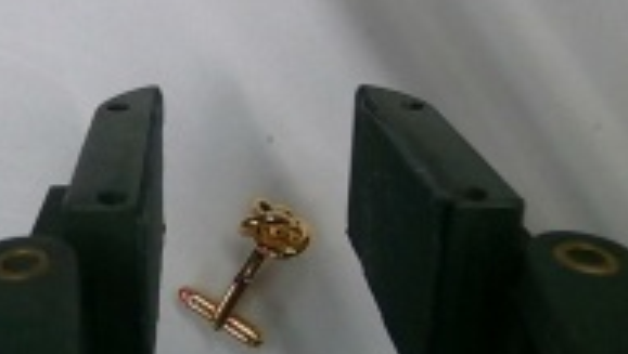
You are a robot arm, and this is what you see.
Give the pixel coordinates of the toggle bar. 232,329
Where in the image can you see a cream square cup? I don't see any cream square cup in this image.
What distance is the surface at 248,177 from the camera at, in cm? Looks like 13.7 centimetres.
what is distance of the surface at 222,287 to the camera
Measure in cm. 13.5 centimetres from the camera.
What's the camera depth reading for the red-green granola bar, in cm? This photo doesn't show any red-green granola bar.
